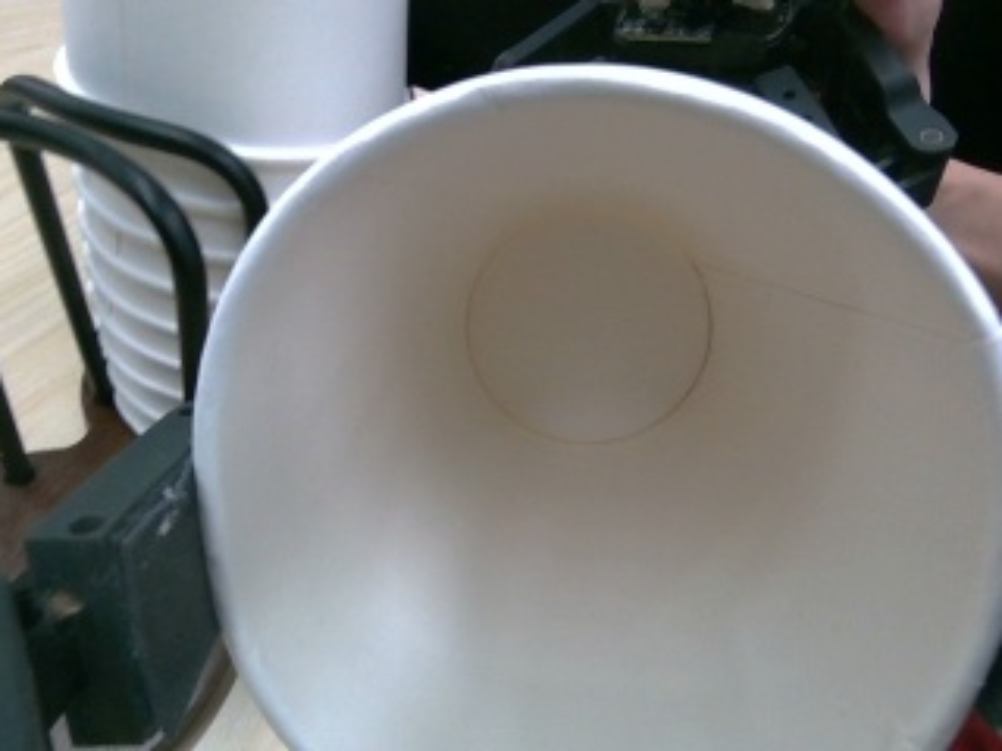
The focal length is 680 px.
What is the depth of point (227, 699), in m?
0.187
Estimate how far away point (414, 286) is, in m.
0.101
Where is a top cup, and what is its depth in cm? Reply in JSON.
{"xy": [273, 73], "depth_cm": 14.9}
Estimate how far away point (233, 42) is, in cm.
14.3
